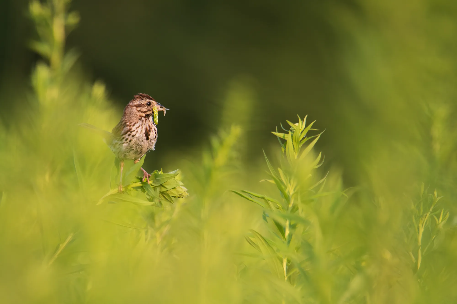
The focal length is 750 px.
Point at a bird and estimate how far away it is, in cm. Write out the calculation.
Pixel: (133, 131)
Endpoints: (118, 189), (148, 95)
Span in the image = sqrt((148 - 118)**2 + (189 - 95)**2) = 99 px
Physical span ~ 12.2 cm
Depth = focal length * physical span / span in the image = 750 * 12.2 / 99 = 92.4 cm
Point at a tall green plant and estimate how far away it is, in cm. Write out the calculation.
Pixel: (298, 215)
Endpoints: (294, 123), (302, 294)
Span in the image = sqrt((302 - 294)**2 + (294 - 123)**2) = 171 px
Physical span ~ 15.2 cm
Depth = focal length * physical span / span in the image = 750 * 15.2 / 171 = 66.7 cm
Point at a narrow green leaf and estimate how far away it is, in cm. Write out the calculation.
Pixel: (128, 199)
Endpoints: (106, 196), (154, 204)
Span in the image = sqrt((154 - 106)**2 + (204 - 196)**2) = 49 px
Physical span ~ 4.4 cm
Depth = focal length * physical span / span in the image = 750 * 4.4 / 49 = 67.3 cm
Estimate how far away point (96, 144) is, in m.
0.736
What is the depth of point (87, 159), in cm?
71.6
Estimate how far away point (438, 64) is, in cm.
79.0
